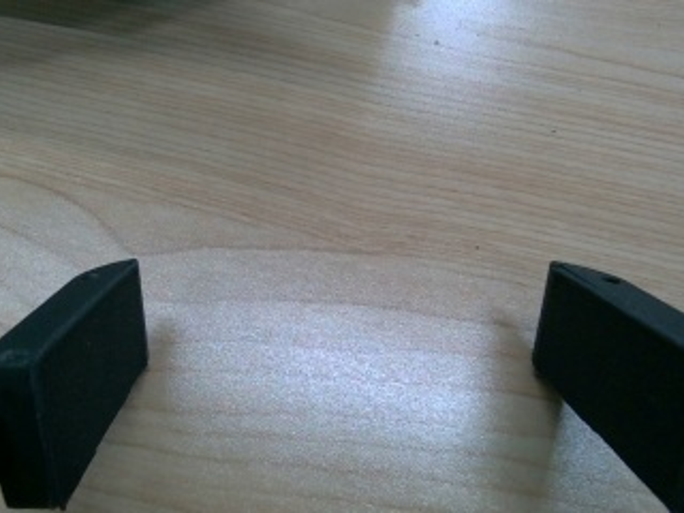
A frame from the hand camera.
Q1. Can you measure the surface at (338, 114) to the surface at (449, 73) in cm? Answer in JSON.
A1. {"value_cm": 3.9}

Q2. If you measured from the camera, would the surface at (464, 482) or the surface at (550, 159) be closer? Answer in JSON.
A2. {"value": "surface at (464, 482)"}

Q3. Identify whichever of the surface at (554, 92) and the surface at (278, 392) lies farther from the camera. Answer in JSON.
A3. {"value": "surface at (554, 92)"}

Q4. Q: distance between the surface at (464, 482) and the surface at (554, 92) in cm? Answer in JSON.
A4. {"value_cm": 11.6}

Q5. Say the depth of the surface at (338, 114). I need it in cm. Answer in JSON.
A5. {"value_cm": 13.6}

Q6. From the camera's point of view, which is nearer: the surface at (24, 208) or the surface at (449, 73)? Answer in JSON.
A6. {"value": "surface at (24, 208)"}

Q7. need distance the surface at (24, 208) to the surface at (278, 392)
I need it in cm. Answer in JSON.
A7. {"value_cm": 8.1}

